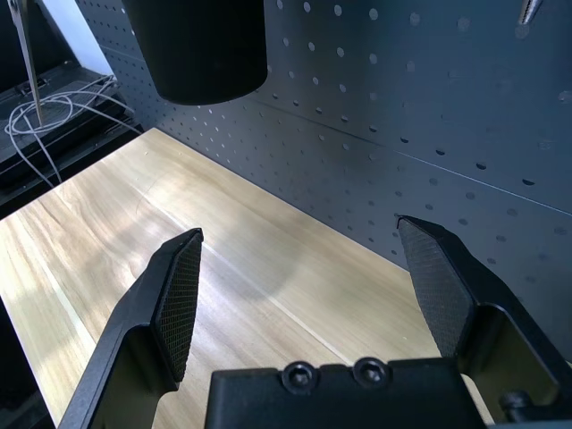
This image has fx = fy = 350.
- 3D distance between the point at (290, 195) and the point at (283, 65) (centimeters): 15.5
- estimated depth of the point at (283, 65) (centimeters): 28.0
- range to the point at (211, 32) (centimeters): 16.6
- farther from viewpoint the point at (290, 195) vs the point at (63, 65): point at (63, 65)
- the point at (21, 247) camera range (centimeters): 43.8
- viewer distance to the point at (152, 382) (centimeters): 8.9
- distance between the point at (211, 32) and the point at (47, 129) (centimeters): 67.6
